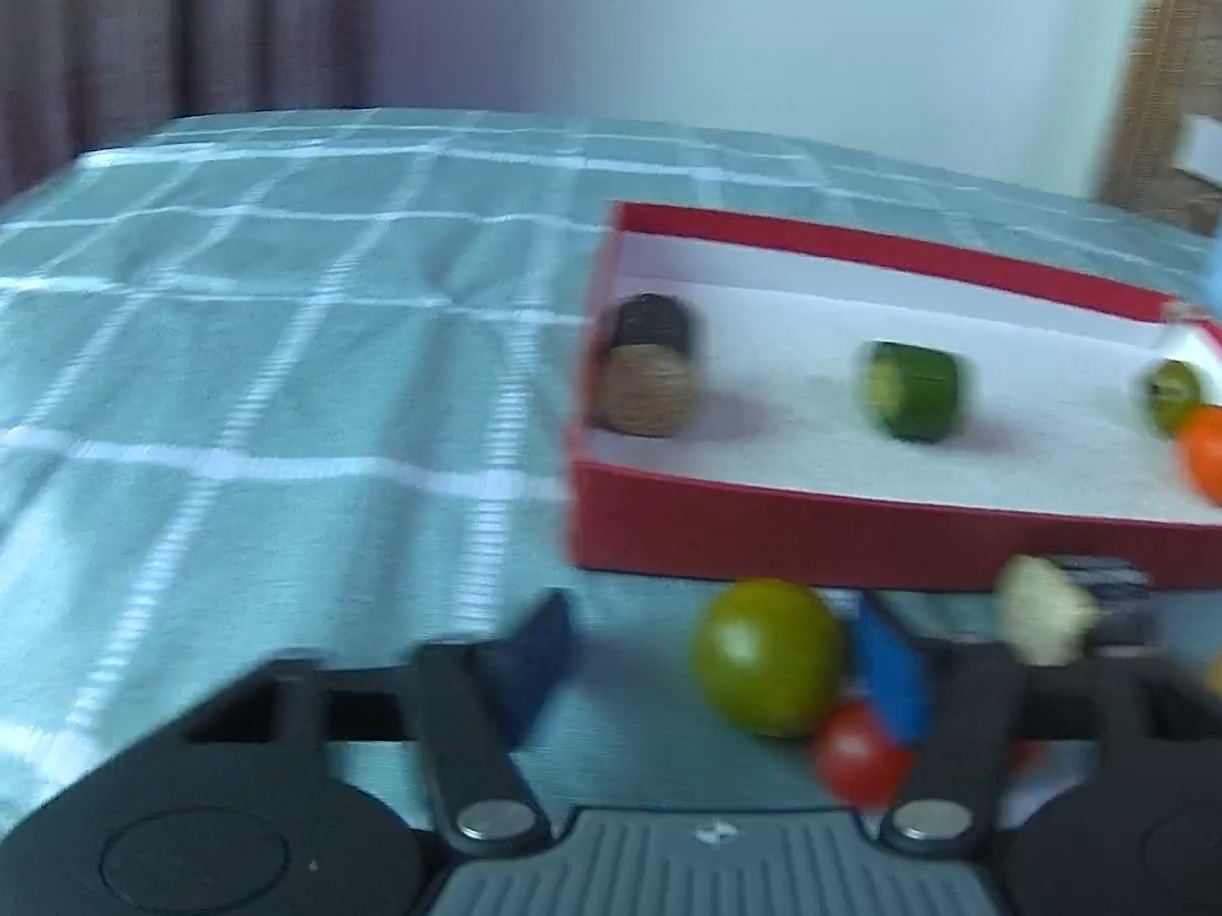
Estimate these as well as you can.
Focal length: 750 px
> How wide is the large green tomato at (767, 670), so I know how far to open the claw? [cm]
3.2 cm
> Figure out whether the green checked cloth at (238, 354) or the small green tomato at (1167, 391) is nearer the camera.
the green checked cloth
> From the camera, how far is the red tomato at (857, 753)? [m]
0.131 m
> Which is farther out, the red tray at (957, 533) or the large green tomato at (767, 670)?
the red tray
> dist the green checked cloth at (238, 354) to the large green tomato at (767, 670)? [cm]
21.9 cm
